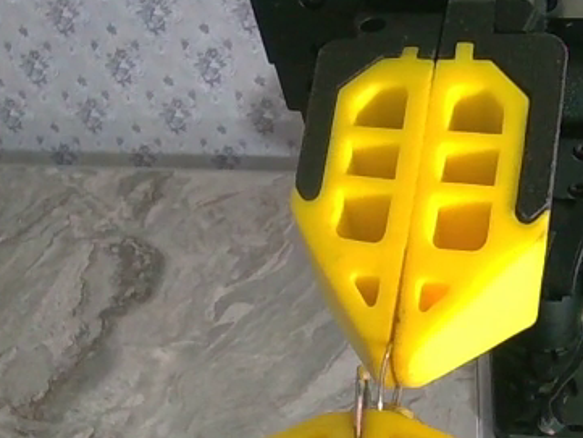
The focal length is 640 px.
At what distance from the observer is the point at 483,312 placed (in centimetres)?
11.5

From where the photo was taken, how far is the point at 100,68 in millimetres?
806

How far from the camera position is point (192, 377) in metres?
0.496

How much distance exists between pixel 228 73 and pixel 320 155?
2.190 feet

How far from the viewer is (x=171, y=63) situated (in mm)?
781

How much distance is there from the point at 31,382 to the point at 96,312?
8.2 centimetres

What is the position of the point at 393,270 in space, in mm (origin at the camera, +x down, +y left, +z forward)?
(10, -19, 116)

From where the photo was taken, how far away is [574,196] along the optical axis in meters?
0.174

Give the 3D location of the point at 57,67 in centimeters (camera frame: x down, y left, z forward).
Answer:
(-19.1, 29.2, 81.8)

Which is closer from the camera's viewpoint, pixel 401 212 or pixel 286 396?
pixel 401 212

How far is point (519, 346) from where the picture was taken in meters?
0.457

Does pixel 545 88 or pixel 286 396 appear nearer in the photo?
pixel 545 88

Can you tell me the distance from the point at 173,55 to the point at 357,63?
26.68 inches

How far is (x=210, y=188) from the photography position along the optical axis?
2.369ft

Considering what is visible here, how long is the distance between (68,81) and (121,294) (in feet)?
1.202

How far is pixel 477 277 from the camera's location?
11.1 cm

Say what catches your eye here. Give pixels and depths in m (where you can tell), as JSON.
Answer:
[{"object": "marble table", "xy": [63, 293], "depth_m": 0.596}, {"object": "keyring", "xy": [372, 390]}]

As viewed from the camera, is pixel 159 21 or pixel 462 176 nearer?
pixel 462 176
